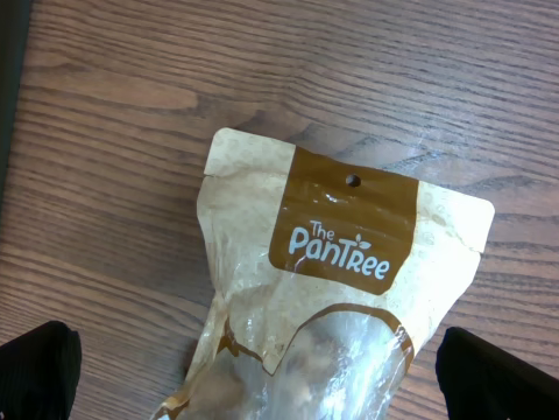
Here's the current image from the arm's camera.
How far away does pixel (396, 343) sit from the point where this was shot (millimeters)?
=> 207 mm from the camera.
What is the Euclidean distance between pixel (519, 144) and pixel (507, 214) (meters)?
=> My estimate is 0.038 m.
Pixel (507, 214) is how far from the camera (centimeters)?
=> Close to 21.2 cm.
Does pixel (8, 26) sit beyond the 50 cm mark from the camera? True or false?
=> False.
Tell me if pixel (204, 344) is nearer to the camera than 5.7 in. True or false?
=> False.
